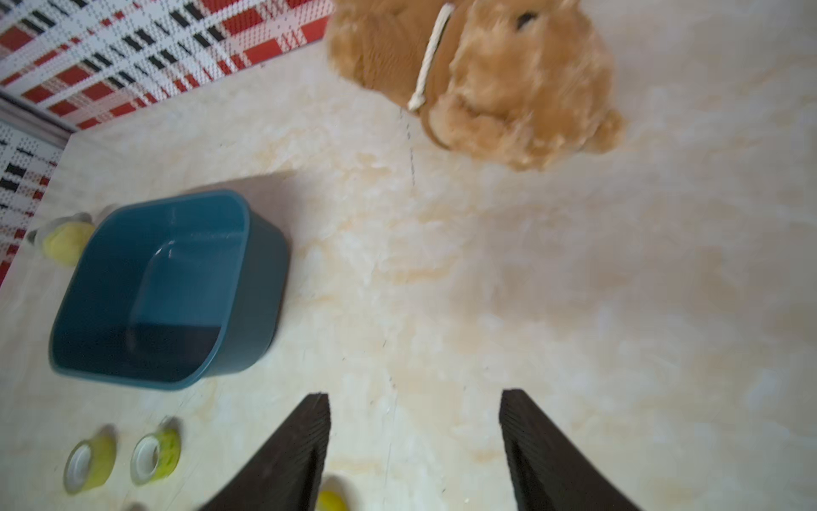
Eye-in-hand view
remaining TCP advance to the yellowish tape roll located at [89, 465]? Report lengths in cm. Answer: 11 cm
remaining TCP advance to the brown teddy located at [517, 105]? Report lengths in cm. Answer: 12 cm
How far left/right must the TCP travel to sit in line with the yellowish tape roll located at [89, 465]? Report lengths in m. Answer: 0.33 m left
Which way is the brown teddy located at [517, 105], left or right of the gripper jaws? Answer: Right
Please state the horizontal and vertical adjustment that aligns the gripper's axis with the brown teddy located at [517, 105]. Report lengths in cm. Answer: 6 cm right and 9 cm up
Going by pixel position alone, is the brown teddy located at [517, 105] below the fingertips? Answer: No
